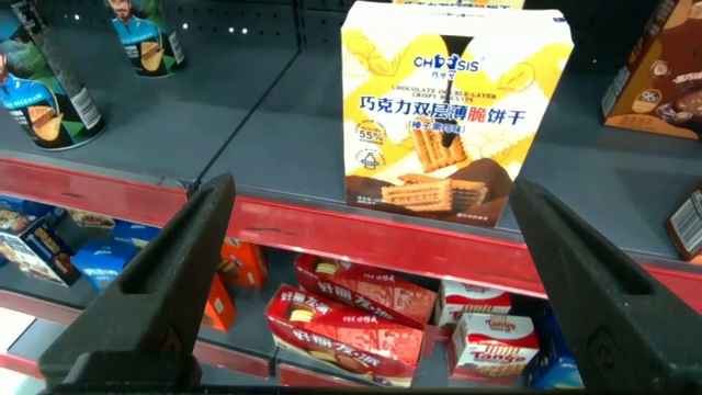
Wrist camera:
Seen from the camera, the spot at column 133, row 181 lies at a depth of 31.4 centimetres.
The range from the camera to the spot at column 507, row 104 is 19.2 centimetres.
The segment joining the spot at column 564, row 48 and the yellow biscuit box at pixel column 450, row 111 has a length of 6.0 centimetres.
